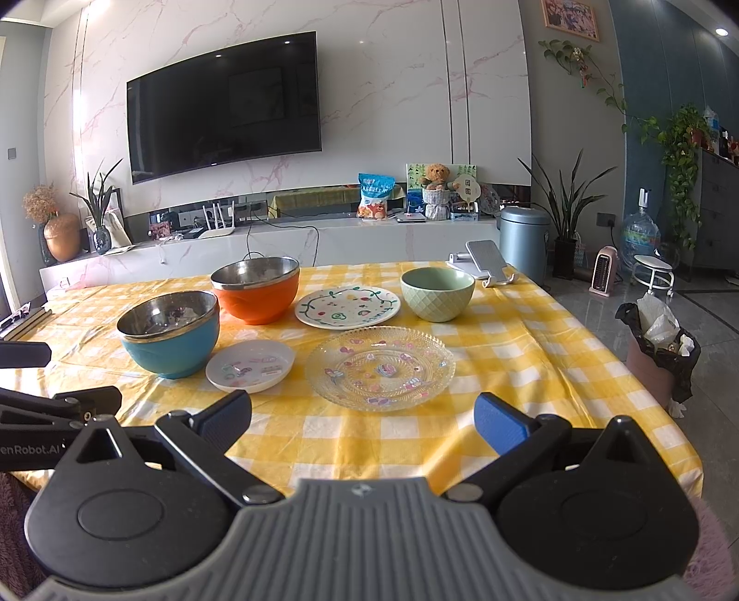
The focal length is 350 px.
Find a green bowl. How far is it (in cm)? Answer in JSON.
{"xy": [438, 294], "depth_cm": 39.8}
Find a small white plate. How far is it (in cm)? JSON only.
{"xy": [251, 365], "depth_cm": 36.0}
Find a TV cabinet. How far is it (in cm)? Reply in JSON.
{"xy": [296, 241], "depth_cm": 166.6}
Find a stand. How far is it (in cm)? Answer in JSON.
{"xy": [487, 264], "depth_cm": 56.3}
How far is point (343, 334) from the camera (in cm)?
39.1
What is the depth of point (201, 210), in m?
1.825
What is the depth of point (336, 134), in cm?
167.4
